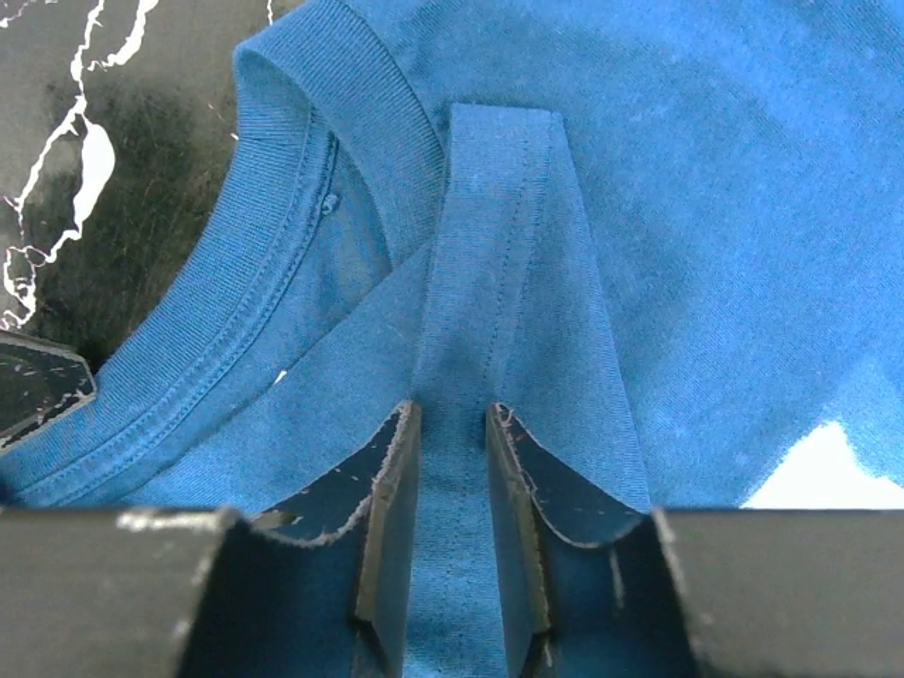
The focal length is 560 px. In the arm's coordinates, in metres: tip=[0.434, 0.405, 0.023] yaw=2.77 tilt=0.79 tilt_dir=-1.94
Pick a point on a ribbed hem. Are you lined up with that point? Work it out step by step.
Ribbed hem: pixel (328, 57)
Where the gripper would land if it went straight down: (451, 417)
Gap right in the picture ≈ -0.029 m
Gap up in the picture ≈ 0.089 m
Picture right, in the arm's axes = (cos(yaw), sin(yaw)) = (cos(2.77), sin(2.77)) = (-0.932, 0.363)
Picture up, in the arm's axes = (-sin(yaw), cos(yaw)) = (-0.363, -0.932)
Move = gap right * picture right + gap up * picture up = -0.029 * (-0.932, 0.363) + 0.089 * (-0.363, -0.932) = (-0.005, -0.093) m
Target = tip + move = (0.434, 0.405) + (-0.005, -0.093) = (0.429, 0.312) m
Length of the move = sqrt((-0.005)^2 + (-0.093)^2) = 0.093 m
Lined up (within 0.02 m)? 0.093 >= 0.02, so no
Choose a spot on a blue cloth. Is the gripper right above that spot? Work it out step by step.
Blue cloth: pixel (613, 218)
Where the gripper would land if it went straight down: (451, 417)
Gap right in the picture ≈ 0.043 m
Gap up in the picture ≈ 0.052 m
Picture right, in the arm's axes = (cos(yaw), sin(yaw)) = (cos(2.77), sin(2.77)) = (-0.932, 0.363)
Picture up, in the arm's axes = (-sin(yaw), cos(yaw)) = (-0.363, -0.932)
Move = gap right * picture right + gap up * picture up = 0.043 * (-0.932, 0.363) + 0.052 * (-0.363, -0.932) = (-0.059, -0.033) m
Target = tip + move = (0.434, 0.405) + (-0.059, -0.033) = (0.375, 0.372) m
Length of the move = sqrt((-0.059)^2 + (-0.033)^2) = 0.068 m
Lined up (within 0.02 m)? 0.068 >= 0.02, so no
